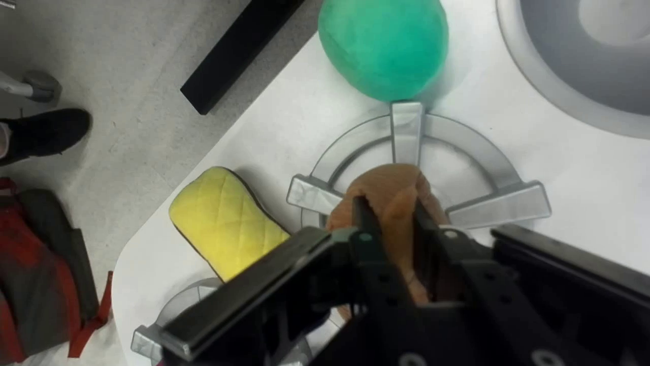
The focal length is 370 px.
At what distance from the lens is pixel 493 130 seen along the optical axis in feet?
0.688

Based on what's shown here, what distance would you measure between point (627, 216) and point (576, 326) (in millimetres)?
134

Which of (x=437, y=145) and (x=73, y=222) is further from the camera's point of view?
(x=73, y=222)

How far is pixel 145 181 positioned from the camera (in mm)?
854

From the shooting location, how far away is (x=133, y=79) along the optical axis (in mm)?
838

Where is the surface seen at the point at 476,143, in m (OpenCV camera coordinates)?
(0.082, -0.022, 0.202)

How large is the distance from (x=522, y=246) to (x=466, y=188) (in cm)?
10.0

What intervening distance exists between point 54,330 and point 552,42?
113.0 cm

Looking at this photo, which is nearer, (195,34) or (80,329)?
(195,34)

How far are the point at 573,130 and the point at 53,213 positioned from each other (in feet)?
3.655

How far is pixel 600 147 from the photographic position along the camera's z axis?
19.7 cm

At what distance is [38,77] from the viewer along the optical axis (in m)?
0.910

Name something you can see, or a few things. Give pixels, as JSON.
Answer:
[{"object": "silver burner ring", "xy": [407, 132]}]

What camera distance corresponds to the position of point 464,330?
89mm

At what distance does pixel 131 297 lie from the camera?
12.22 inches

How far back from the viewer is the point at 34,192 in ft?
3.106

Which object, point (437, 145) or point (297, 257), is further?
point (437, 145)

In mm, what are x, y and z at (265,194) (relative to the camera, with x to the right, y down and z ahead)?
(-42, 7, 258)
